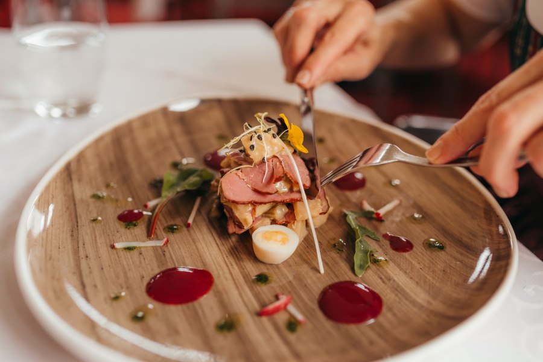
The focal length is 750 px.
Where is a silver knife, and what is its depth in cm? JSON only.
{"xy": [309, 142], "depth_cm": 50.1}
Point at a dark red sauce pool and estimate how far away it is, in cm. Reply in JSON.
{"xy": [179, 285], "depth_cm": 38.2}
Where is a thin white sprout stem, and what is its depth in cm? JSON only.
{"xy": [307, 209], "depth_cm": 41.6}
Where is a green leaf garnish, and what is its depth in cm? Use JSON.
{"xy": [180, 186], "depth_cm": 45.2}
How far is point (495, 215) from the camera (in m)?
0.429
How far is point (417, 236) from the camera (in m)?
0.428
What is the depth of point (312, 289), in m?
0.387
